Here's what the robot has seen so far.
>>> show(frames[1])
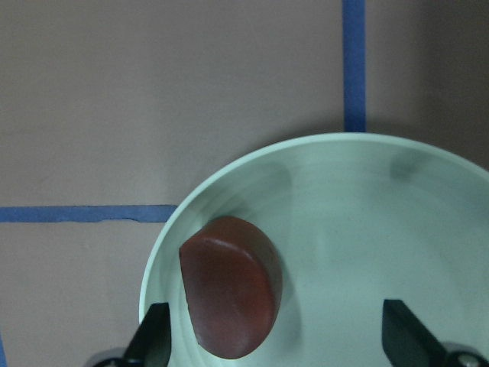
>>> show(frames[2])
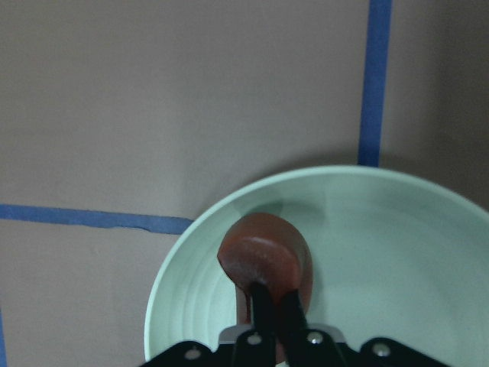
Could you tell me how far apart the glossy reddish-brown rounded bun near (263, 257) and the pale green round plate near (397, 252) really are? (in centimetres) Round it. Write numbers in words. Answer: Seven centimetres.
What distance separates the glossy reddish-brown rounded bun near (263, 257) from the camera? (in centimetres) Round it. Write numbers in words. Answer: Sixteen centimetres.
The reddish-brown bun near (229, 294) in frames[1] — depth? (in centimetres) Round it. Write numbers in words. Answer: Fifteen centimetres.
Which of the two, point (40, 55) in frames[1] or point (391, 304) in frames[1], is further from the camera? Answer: Point (40, 55) in frames[1].
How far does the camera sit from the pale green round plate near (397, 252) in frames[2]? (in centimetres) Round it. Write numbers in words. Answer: Seventeen centimetres.
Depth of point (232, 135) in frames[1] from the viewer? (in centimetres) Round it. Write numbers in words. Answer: Eighteen centimetres.
